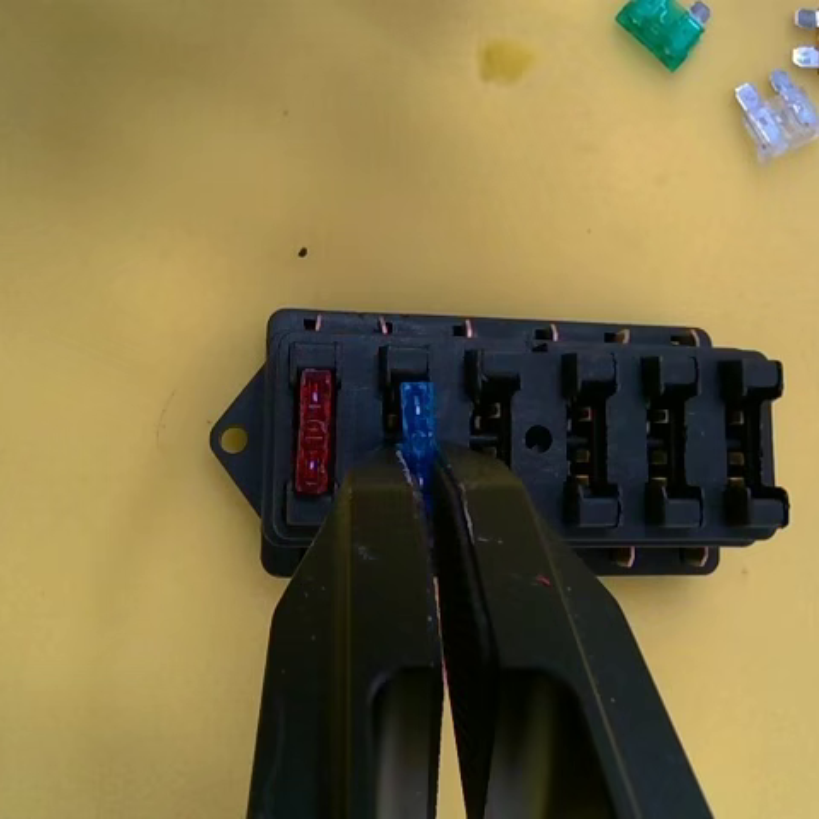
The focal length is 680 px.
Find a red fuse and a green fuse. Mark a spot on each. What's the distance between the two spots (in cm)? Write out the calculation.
Red fuse: at (316, 430), depth ~ 10.9 cm
Green fuse: at (661, 26), depth ~ 14.9 cm
Difference across the image ~ 11.7 cm
Depth difference = 14.9 - 10.9 = 4.0 cm
Straight-line distance = sqrt(difference across the image**2 + depth difference**2) = sqrt(11.7**2 + 4.0**2) = 12.4 cm
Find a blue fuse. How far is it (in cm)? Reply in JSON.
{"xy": [413, 417], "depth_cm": 10.7}
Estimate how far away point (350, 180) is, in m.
0.140
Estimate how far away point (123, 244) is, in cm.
13.2
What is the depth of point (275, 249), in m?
0.136
